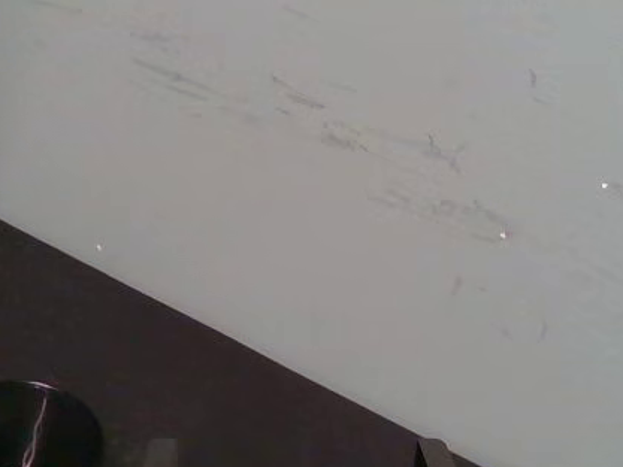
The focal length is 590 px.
Prompt: distance from camera to pixel (x=381, y=91)? Use centimetres.
Response: 38.4

Prompt: What margin of depth does pixel (x=41, y=120) have over pixel (x=447, y=117)? Use centimetres.
Response: 7.2

Prompt: How much distance lies between pixel (x=41, y=120) and pixel (x=318, y=38), point to point? Use centimetres.
Response: 22.6

